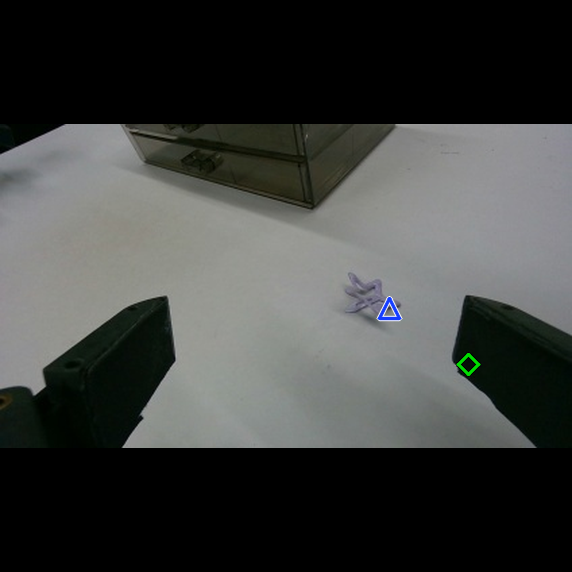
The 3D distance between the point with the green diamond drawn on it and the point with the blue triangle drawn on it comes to 6.0cm.
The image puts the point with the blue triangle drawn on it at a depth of 14.2cm.
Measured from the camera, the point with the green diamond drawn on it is 8.3cm away.
